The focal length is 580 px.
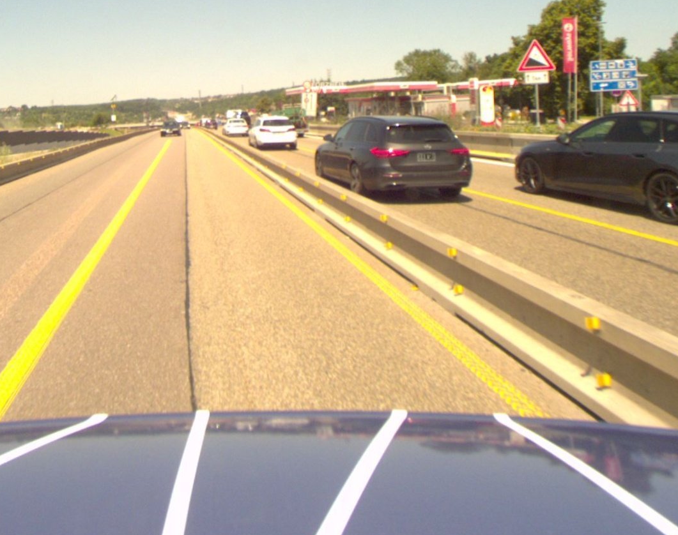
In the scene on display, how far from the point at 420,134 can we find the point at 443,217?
131 centimetres

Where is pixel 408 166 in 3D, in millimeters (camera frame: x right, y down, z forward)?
(948, -1512, 9023)

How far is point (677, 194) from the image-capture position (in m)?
8.34

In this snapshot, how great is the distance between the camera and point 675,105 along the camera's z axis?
74.7m

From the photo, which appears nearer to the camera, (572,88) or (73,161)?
(73,161)

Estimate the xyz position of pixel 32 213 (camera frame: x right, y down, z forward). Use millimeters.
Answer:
(-5589, -836, 9797)

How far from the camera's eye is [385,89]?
73.6 m

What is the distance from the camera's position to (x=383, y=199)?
9.51 metres

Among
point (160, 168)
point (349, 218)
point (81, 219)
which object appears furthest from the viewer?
point (160, 168)

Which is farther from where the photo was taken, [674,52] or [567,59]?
[674,52]

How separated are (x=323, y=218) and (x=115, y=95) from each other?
38672mm

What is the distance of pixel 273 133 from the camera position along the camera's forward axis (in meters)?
23.4

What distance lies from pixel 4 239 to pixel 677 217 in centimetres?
877

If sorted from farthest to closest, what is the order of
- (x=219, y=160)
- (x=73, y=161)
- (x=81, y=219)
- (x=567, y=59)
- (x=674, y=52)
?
(x=674, y=52), (x=567, y=59), (x=73, y=161), (x=219, y=160), (x=81, y=219)

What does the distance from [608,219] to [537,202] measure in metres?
1.59

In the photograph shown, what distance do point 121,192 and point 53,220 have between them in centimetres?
328

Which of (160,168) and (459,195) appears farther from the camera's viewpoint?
(160,168)

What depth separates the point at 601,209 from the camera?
34.1ft

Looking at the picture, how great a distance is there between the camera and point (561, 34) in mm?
48712

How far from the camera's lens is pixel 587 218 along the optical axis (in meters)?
9.65

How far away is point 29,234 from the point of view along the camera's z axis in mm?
8086

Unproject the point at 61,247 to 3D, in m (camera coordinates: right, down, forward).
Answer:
(-3.68, -0.17, 7.27)

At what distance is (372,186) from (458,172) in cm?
131
